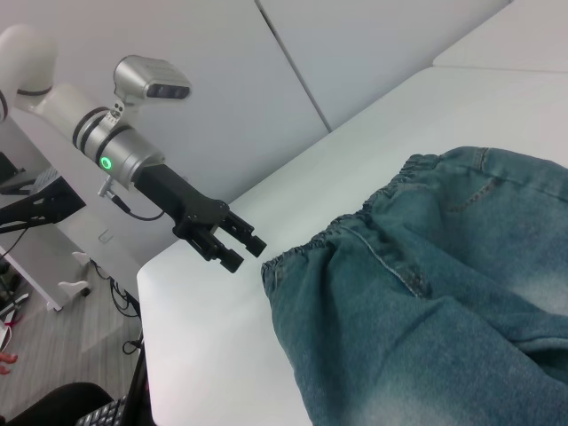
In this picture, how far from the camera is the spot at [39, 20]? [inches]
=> around 30.4 inches
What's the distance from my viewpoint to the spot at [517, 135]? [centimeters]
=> around 60.1 centimeters
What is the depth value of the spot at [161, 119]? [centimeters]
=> around 88.1 centimeters
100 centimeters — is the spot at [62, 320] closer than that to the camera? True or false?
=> false
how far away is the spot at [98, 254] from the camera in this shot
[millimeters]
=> around 1878 millimeters
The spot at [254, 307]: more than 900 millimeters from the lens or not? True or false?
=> false
